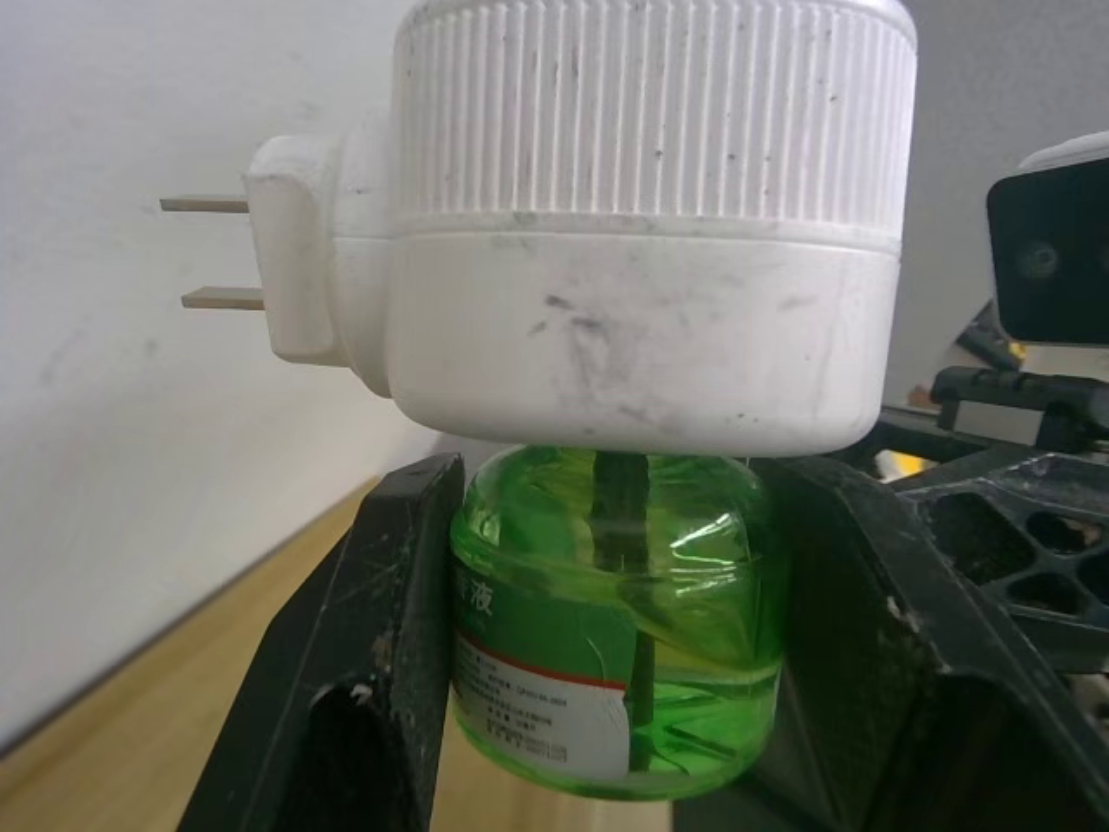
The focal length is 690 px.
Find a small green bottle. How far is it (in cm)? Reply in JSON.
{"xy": [621, 579], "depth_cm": 6.9}
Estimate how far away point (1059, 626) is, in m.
0.083
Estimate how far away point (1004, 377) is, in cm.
14.3
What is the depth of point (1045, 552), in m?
0.087
